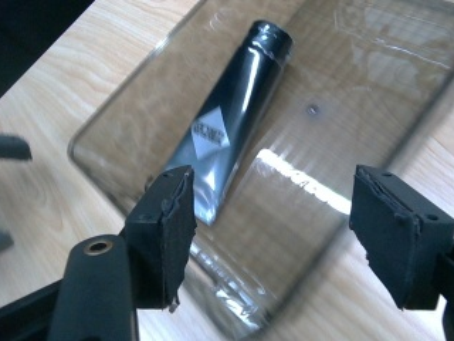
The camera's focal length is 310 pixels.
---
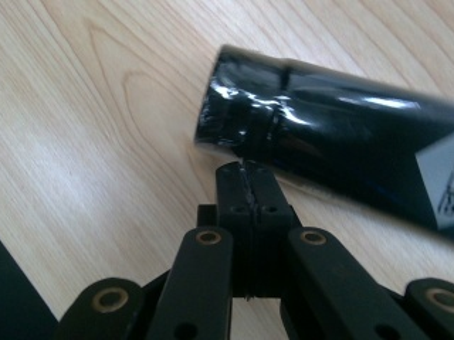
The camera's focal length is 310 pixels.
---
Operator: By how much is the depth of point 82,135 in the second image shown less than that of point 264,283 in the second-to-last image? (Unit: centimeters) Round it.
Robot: 5
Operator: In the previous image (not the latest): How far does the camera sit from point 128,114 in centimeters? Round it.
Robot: 21
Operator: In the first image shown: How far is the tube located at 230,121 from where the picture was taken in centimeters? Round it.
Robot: 22
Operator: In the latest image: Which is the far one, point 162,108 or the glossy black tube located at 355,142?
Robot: point 162,108
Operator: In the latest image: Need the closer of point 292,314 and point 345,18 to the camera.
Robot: point 292,314
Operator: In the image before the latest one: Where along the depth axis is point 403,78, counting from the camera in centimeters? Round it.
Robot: 21
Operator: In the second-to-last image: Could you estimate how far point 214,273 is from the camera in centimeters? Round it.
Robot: 21
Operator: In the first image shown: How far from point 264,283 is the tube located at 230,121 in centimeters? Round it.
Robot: 11
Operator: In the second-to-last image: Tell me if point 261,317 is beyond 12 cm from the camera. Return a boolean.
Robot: true
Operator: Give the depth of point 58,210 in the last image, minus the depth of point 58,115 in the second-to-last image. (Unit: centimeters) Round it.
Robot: -19
